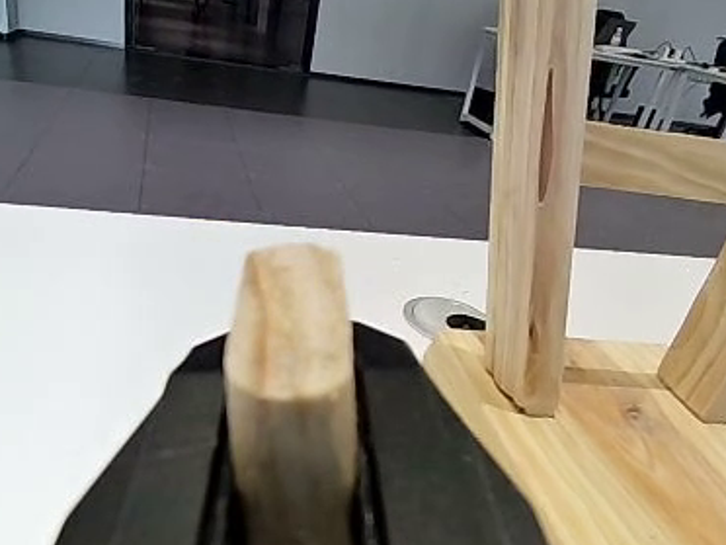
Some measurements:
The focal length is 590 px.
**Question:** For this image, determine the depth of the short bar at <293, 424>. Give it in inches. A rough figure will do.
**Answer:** about 2 inches

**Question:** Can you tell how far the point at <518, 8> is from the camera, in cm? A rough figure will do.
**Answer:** about 23 centimetres

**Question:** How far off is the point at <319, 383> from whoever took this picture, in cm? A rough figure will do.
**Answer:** about 6 centimetres

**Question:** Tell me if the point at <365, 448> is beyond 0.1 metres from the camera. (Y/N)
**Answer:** N

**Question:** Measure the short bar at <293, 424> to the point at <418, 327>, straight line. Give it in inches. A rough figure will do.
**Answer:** about 13 inches

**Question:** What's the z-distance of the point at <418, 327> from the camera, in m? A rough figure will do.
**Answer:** about 0.38 metres

